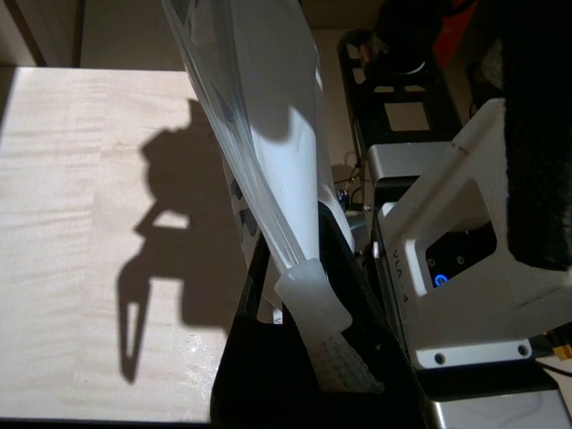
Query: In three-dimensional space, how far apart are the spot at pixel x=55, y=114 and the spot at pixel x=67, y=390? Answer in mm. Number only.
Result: 213
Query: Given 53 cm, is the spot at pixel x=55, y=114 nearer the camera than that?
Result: yep
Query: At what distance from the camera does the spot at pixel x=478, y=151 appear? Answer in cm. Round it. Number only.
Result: 29
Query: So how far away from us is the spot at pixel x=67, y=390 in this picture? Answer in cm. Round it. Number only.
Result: 22
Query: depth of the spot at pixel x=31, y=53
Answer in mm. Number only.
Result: 313
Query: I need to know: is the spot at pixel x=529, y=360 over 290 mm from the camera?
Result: yep
